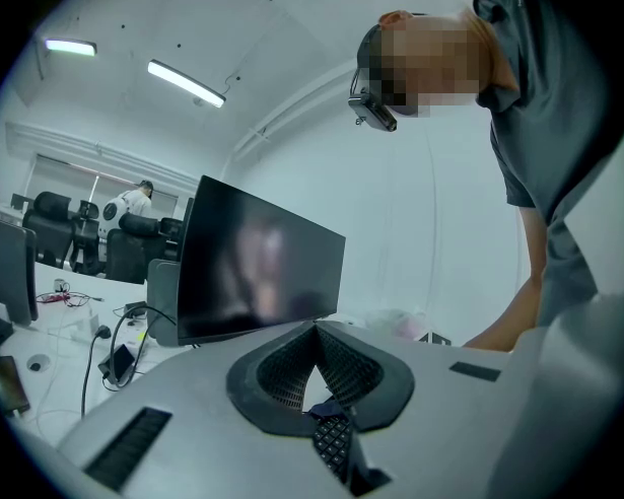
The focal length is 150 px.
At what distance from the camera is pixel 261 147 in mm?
2530

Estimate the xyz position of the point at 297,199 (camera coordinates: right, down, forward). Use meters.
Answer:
(-0.155, -0.550, 1.621)

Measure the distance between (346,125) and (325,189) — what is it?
802 mm

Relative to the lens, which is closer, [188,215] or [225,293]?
[225,293]

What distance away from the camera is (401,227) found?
91.1cm

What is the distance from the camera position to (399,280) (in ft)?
2.843

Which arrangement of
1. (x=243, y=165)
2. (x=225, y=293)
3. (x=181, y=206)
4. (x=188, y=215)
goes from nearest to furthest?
(x=225, y=293) < (x=188, y=215) < (x=181, y=206) < (x=243, y=165)

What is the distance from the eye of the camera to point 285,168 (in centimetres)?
190.5

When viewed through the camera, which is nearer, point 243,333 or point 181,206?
point 243,333

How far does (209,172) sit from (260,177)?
3.493ft

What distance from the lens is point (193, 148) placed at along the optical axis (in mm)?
2031

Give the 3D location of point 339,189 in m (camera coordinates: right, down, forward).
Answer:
(0.241, -0.531, 1.280)

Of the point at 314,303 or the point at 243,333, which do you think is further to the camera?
the point at 314,303

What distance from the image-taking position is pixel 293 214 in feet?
1.502

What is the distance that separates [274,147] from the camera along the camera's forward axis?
2.273 m

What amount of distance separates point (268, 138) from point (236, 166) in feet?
3.578

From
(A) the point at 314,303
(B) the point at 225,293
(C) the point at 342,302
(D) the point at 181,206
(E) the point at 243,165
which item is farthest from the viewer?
(E) the point at 243,165

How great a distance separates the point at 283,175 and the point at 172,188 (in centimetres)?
230.6

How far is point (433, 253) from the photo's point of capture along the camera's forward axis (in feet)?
2.510

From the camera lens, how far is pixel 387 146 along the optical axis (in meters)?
1.037

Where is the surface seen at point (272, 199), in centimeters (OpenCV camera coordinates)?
(-52.8, -67.2, 195.2)

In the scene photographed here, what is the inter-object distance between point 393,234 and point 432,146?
2.415ft

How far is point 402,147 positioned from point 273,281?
130.9 centimetres
